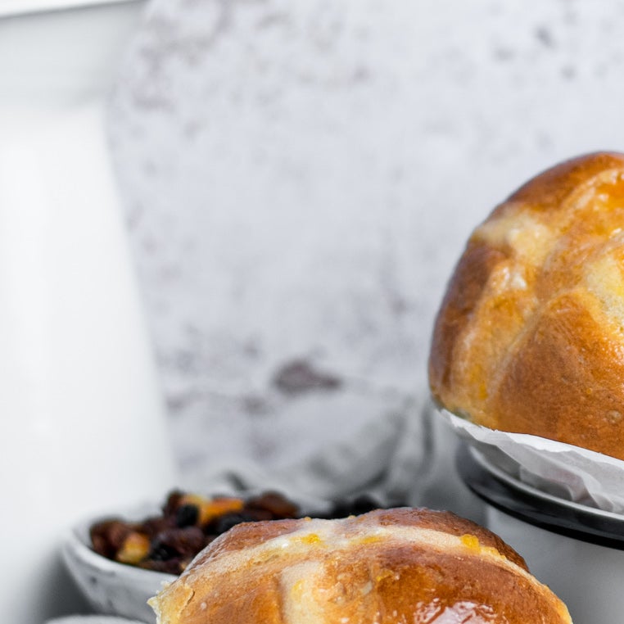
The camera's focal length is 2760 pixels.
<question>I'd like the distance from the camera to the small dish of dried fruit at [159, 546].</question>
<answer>~0.673 m.</answer>
